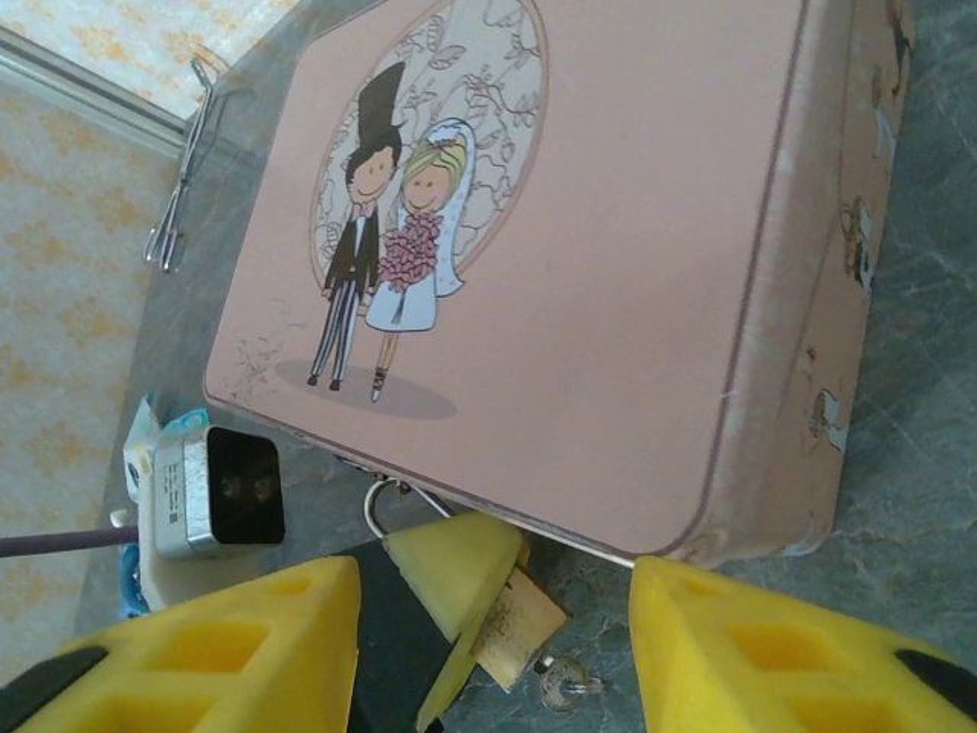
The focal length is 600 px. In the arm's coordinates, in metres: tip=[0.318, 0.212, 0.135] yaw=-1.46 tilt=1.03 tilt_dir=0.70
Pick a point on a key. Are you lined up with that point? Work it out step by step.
Key: at (565, 684)
Where the gripper would land if lowered vertically: (770, 578)
Error right in the image ≈ -0.076 m
Error up in the image ≈ -0.036 m
Image right, in the arm's axes = (cos(yaw), sin(yaw)) = (cos(-1.46), sin(-1.46)) = (0.111, -0.994)
Image up, in the arm's axes = (-sin(yaw), cos(yaw)) = (0.994, 0.111)
Move = error right * image right + error up * image up = -0.076 * (0.111, -0.994) + (-0.036) * (0.994, 0.111) = (-0.044, 0.072) m
New position = tip + move = (0.318, 0.212) + (-0.044, 0.072) = (0.274, 0.284) m
Length of the move = sqrt((-0.044)^2 + 0.072^2) = 0.084 m
Lined up (within 0.02 m)? 0.084 >= 0.02, so no
